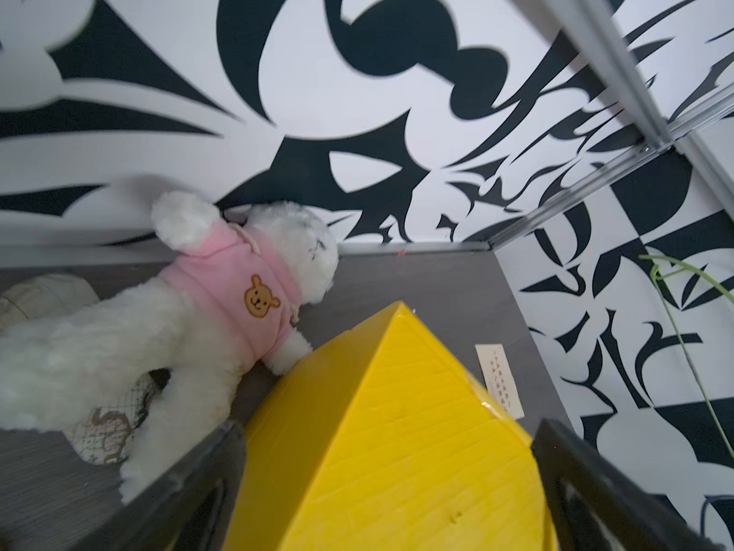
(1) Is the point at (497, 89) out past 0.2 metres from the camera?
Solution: yep
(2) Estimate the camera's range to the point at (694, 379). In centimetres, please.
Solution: 60.5 centimetres
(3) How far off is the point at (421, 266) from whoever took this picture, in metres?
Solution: 0.644 metres
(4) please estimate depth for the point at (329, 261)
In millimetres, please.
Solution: 375 millimetres
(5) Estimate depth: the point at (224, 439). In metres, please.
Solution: 0.094 metres
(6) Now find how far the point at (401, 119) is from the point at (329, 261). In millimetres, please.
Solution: 175 millimetres
